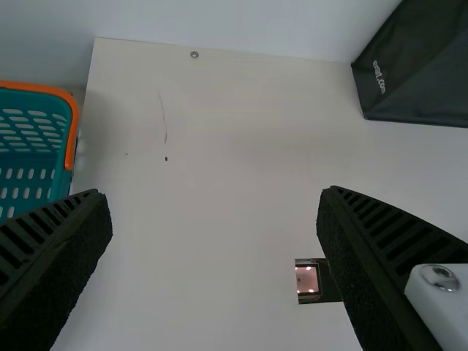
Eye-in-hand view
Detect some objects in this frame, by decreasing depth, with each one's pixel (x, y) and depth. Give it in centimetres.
- teal plastic basket: [36, 138]; 47.8 cm
- black fabric bag: [414, 68]; 43.0 cm

